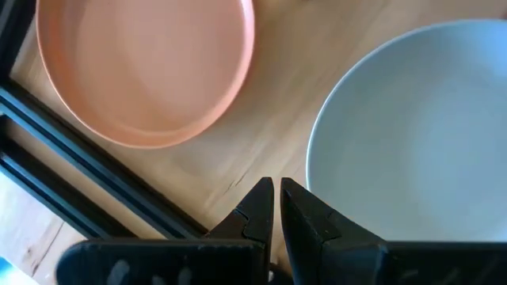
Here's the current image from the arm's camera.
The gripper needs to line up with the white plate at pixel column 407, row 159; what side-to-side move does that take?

Right: 110 millimeters.

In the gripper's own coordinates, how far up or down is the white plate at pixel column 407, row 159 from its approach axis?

Down: 24 millimeters.

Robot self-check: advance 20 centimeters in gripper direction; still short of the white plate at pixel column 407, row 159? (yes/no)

No.

